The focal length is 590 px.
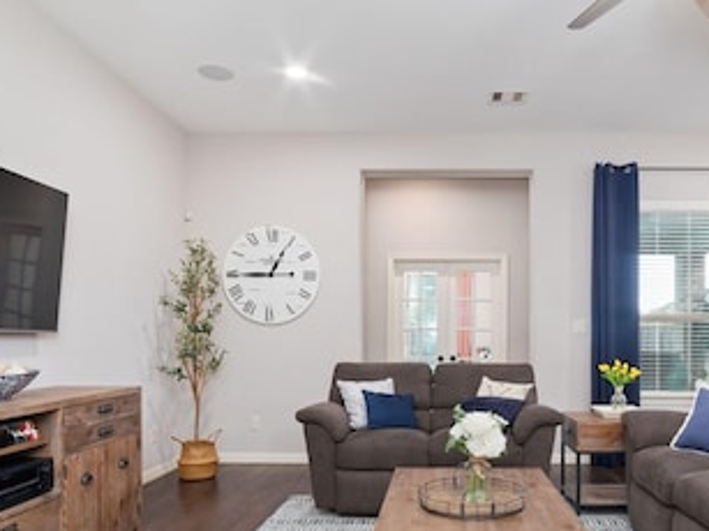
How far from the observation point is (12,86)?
3587 mm

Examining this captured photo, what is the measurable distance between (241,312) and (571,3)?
3.58 m

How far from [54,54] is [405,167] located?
2.73 meters

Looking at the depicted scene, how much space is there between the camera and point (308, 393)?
5.32 m

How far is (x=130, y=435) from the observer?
340 centimetres

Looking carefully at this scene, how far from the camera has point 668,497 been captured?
2.57 m

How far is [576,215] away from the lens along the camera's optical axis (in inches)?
206

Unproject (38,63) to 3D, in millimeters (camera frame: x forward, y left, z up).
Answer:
(3799, 1734, 1087)

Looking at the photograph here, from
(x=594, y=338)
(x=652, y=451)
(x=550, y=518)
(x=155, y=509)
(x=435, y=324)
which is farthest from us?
(x=435, y=324)

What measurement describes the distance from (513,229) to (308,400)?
303 centimetres

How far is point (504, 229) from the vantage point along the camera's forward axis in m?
6.62

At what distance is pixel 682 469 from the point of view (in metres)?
2.61

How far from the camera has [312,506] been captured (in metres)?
3.82

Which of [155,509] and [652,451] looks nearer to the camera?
[652,451]

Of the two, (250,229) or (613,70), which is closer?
(613,70)

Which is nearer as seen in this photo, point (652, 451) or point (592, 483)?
point (652, 451)

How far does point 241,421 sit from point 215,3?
10.9 feet

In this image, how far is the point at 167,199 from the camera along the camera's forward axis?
5.34m

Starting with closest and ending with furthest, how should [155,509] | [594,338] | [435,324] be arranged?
[155,509] → [594,338] → [435,324]

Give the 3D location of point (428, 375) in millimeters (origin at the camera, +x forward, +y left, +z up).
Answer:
(4383, -580, -851)

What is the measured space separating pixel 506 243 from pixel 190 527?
14.7ft

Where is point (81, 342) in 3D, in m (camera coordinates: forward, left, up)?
(4.06, 1.72, -0.54)

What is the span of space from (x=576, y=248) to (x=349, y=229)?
2045 millimetres
